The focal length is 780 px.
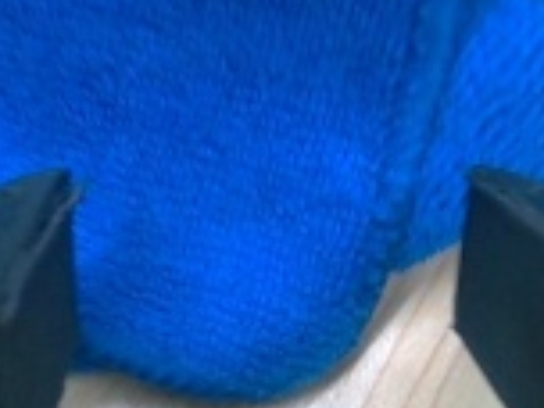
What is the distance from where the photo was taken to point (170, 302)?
10.0 cm

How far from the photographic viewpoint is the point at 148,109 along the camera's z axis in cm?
10.7

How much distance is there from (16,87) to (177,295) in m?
0.037

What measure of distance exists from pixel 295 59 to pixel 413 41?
16mm

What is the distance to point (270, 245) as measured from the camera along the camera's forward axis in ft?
0.338

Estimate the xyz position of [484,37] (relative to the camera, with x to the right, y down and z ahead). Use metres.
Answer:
(0.030, -0.024, 0.114)

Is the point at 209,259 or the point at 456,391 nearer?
the point at 209,259

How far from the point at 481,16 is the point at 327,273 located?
0.147 feet

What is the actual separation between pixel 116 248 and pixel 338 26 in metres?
0.042

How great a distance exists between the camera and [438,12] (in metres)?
0.105

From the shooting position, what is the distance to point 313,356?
0.105 m

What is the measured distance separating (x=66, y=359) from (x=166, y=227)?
0.076ft

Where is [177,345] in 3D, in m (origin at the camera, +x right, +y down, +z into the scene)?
(-0.012, 0.018, 0.099)

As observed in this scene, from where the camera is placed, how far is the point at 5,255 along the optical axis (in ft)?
0.244

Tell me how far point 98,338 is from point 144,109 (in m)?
0.032

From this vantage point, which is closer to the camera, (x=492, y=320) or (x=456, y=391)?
(x=492, y=320)

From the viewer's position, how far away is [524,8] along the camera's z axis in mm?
118

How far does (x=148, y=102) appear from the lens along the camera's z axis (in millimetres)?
107

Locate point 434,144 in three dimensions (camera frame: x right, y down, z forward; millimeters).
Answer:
(22, -8, 109)

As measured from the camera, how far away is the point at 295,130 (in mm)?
108

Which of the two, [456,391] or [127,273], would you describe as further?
[456,391]
